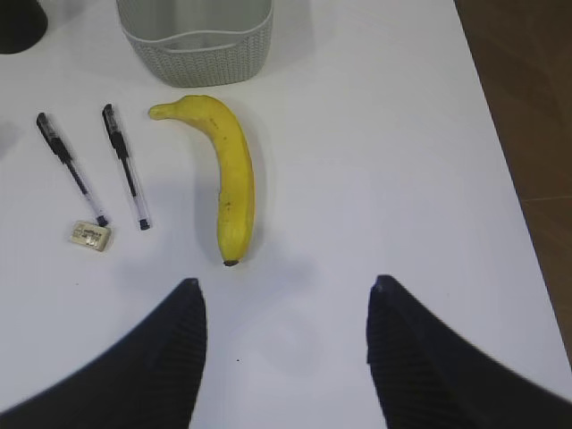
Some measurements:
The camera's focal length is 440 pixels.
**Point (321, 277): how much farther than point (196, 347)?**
Roughly 31 cm

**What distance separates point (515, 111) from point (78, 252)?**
Roughly 126 cm

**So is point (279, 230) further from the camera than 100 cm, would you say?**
No

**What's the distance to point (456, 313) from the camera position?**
Roughly 41 cm

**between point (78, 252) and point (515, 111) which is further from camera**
Point (515, 111)

